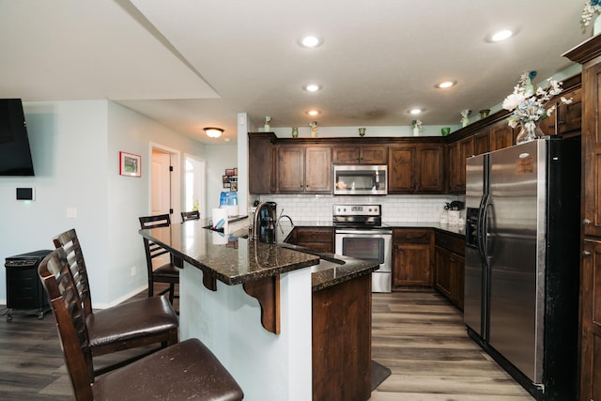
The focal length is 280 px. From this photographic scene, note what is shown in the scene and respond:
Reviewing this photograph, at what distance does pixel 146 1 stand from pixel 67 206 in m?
2.89

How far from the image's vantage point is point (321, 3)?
1.63 metres

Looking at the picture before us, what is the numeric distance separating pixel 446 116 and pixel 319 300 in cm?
376

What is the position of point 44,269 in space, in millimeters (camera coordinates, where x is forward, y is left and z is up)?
(794, 721, -193)

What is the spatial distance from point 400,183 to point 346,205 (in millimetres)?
866

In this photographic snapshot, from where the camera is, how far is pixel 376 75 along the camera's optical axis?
261 cm

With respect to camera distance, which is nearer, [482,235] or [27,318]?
[482,235]

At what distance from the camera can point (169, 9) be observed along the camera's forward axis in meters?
1.66

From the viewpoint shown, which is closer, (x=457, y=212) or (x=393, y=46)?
(x=393, y=46)

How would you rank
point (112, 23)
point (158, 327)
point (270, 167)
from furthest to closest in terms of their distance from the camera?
1. point (270, 167)
2. point (112, 23)
3. point (158, 327)

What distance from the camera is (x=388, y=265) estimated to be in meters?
3.81

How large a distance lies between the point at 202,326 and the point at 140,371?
70 centimetres

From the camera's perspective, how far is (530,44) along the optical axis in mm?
2098

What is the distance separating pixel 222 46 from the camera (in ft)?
6.86

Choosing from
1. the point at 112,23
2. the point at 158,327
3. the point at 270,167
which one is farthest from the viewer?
the point at 270,167

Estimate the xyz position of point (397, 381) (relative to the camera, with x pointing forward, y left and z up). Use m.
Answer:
(1.94, -0.67, -1.25)

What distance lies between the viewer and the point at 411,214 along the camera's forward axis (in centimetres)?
448

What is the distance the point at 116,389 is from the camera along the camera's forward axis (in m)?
0.91

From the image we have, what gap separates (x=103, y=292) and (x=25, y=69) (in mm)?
2420

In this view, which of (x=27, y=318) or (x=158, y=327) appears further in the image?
(x=27, y=318)

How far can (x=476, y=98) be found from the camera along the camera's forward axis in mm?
3230

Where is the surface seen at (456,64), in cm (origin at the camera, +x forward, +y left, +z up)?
(240, -133, 116)

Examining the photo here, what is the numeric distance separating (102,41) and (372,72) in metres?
2.19
